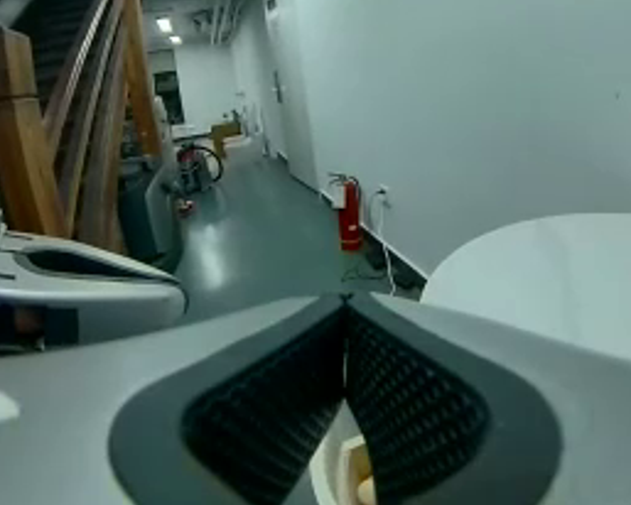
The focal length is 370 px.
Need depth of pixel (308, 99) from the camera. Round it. I'd say 2.6 m.
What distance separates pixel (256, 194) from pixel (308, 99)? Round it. Estimated: 1.1 m.
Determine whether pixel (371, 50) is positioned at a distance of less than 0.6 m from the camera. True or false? False.
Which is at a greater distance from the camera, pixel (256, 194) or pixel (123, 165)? Probably pixel (256, 194).
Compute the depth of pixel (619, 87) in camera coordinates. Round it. Roughly 0.5 m.
